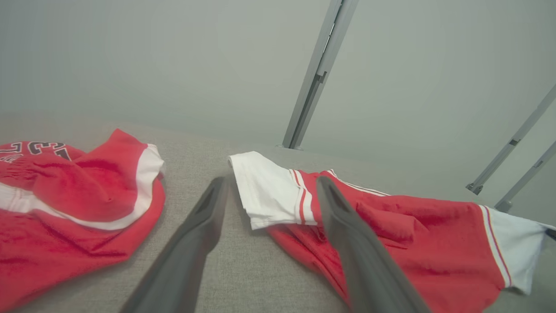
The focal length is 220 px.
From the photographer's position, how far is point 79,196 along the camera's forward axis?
0.162 metres

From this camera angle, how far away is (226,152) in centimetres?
35.4

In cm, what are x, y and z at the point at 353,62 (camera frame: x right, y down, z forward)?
(22.4, -28.0, 67.3)

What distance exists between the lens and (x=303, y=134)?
76.8cm

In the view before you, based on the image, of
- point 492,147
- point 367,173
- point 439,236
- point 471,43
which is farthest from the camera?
point 492,147

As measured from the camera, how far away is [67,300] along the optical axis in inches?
5.16

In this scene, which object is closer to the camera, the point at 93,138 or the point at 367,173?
the point at 93,138

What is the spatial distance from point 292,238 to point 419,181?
440 mm

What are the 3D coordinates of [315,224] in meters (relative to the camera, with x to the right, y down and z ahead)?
(0.035, 0.064, 0.207)

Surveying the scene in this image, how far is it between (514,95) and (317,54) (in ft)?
2.738

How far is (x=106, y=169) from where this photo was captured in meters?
0.197

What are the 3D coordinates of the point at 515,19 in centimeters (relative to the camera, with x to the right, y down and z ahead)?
(76.6, -44.5, 68.7)

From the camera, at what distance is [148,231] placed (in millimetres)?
179

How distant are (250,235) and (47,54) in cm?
66.0

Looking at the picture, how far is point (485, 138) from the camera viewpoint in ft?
3.041

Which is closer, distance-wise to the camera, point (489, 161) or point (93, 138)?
point (93, 138)

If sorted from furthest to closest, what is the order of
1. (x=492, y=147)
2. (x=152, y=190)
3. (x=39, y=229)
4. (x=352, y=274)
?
(x=492, y=147) → (x=152, y=190) → (x=39, y=229) → (x=352, y=274)

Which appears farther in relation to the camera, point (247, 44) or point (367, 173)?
point (247, 44)

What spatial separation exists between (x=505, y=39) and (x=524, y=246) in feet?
2.589

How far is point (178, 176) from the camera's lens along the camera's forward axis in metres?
0.263

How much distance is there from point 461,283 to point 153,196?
327 mm

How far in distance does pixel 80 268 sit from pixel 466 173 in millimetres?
1339

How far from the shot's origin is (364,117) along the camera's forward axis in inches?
30.55
